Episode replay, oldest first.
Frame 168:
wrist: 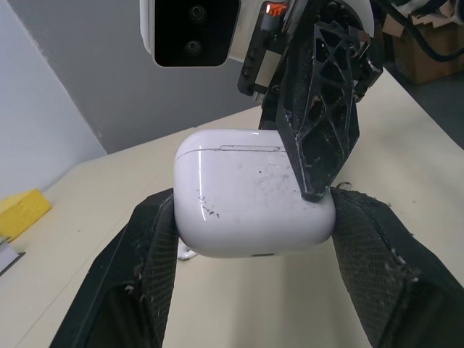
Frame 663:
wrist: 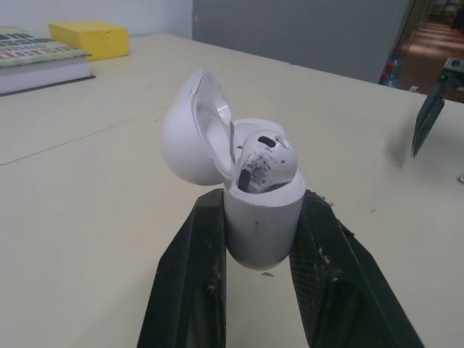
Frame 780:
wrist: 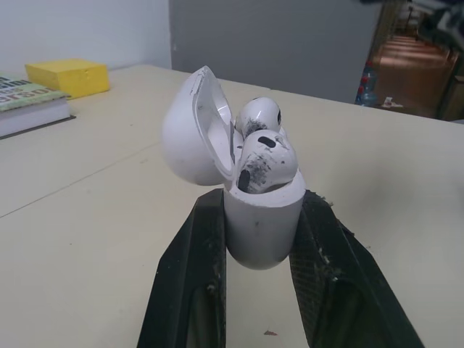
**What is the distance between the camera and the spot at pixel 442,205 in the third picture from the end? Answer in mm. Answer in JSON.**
{"answer_mm": 201}

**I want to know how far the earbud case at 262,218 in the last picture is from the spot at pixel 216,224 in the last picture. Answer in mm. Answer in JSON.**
{"answer_mm": 11}

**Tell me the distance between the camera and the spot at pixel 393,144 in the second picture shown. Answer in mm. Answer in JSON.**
{"answer_mm": 317}

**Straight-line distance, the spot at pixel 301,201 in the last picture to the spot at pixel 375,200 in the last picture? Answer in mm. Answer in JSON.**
{"answer_mm": 233}

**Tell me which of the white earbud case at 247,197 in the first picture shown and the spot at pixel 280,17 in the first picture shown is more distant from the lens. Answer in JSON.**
{"answer": "spot at pixel 280,17 in the first picture shown"}

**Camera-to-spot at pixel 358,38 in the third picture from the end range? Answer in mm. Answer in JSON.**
{"answer_mm": 111}

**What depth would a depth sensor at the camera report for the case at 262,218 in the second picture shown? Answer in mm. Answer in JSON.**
{"answer_mm": 67}

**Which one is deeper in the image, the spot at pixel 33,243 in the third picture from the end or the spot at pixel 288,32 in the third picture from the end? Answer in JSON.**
{"answer": "spot at pixel 33,243 in the third picture from the end"}

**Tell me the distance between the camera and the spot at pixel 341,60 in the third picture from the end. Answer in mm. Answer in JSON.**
{"answer_mm": 100}

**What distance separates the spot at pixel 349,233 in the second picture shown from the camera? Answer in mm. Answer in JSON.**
{"answer_mm": 68}

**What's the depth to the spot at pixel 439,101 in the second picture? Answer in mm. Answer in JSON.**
{"answer_mm": 255}

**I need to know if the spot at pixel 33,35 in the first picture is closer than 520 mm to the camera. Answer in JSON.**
{"answer": false}

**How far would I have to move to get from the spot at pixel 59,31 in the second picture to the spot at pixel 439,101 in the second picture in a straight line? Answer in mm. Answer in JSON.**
{"answer_mm": 589}

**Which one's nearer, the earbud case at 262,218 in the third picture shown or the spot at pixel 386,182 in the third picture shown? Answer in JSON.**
{"answer": "earbud case at 262,218 in the third picture shown"}

